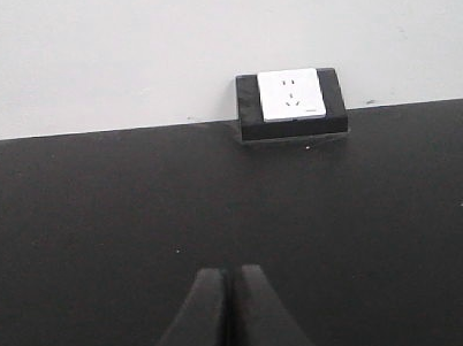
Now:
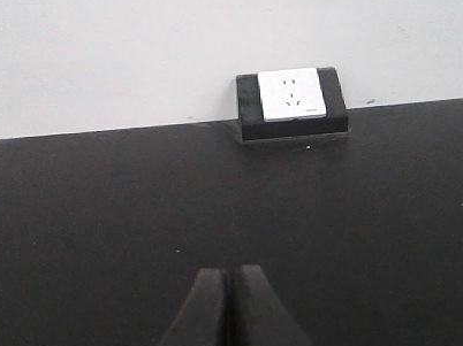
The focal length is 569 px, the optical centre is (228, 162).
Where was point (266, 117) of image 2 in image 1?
[266, 118]
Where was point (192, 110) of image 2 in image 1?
[192, 111]
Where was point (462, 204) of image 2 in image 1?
[462, 204]
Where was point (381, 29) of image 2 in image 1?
[381, 29]
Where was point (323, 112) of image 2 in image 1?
[322, 112]
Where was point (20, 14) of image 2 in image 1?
[20, 15]
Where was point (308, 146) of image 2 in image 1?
[307, 147]
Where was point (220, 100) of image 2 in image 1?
[220, 101]
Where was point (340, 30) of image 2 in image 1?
[340, 30]
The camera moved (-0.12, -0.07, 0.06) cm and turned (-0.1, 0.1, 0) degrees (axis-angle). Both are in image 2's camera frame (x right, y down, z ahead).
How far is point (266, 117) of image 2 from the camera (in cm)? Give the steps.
Match in image 1: (266, 118)
Lens distortion: small
Without the rotation = (266, 118) rotated by (0.1, -0.1, 0) degrees = (265, 117)
Shift in x = 265 − 266 = -1 px, too small to triangulate
Depth ≈ 77.1 cm
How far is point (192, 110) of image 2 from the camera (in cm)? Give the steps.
Match in image 1: (192, 111)
Lens distortion: small
Without the rotation = (192, 111) rotated by (0.1, -0.1, 0) degrees = (191, 110)
Shift in x = 191 − 192 = -1 px, too small to triangulate
Depth ≈ 85.0 cm
